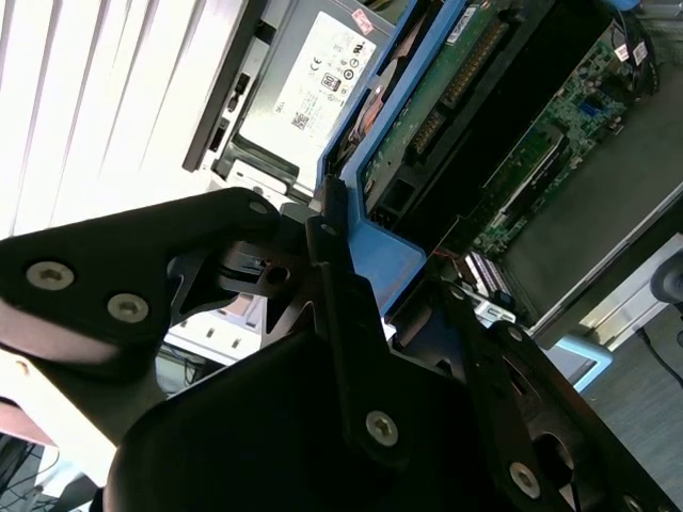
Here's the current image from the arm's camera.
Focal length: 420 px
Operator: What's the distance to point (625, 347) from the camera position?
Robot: 180.9 centimeters
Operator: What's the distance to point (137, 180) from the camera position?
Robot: 49.3 centimeters
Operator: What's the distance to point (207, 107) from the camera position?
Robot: 28.5 centimeters
